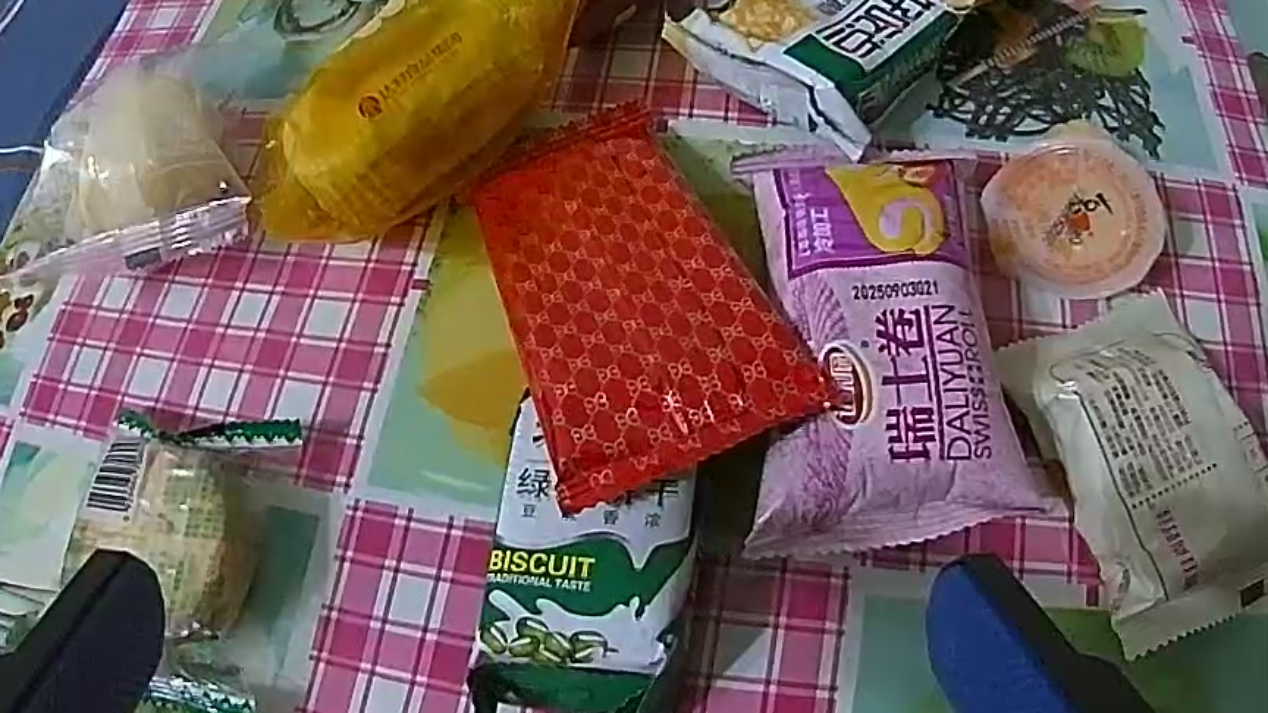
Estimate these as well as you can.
Prompt: Loading items starting from the right side of the image, is the red packet at x=656, y=355 loaded before or after the yellow packet at x=402, y=116?
Response: before

Prompt: Suppose a half-photo thumbnail must exclude the yellow packet at x=402, y=116. Which half, right or left, should it show?
Response: right

